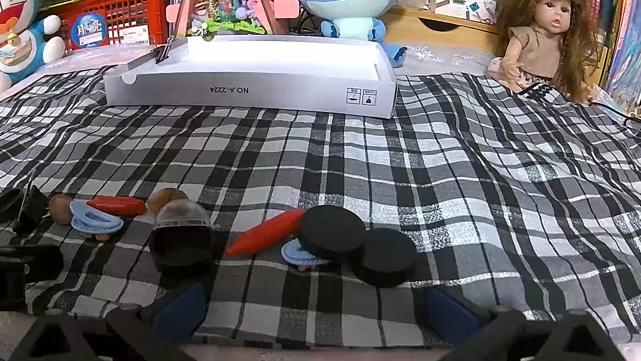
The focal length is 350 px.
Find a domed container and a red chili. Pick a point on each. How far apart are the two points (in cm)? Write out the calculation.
Domed container: at (181, 240), depth ≈ 16.0 cm
Red chili: at (267, 230), depth ≈ 17.1 cm
Gap in the image plane ≈ 4.1 cm
Depth gap = 17.1 − 16.0 = 1.1 cm
Distance = √(gap in the image plane² + depth gap²) = √(4.1² + 1.1²) = 4.2 cm
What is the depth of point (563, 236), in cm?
19.6
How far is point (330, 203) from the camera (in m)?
0.209
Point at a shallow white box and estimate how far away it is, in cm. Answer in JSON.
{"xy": [252, 89], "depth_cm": 30.1}
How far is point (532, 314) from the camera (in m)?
0.141
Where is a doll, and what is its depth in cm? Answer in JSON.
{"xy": [545, 36], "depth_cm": 43.3}
